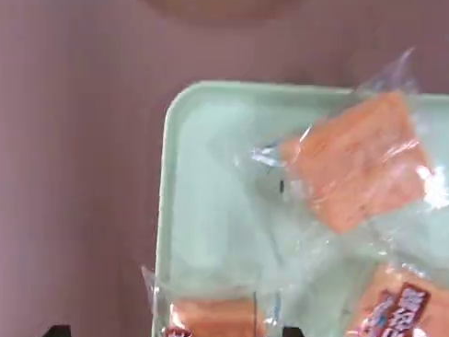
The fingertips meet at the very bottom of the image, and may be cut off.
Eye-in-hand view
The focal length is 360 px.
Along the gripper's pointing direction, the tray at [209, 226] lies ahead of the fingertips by 138 mm.
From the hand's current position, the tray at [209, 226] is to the right.
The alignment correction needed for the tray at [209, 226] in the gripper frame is 15 mm right and 25 mm up.
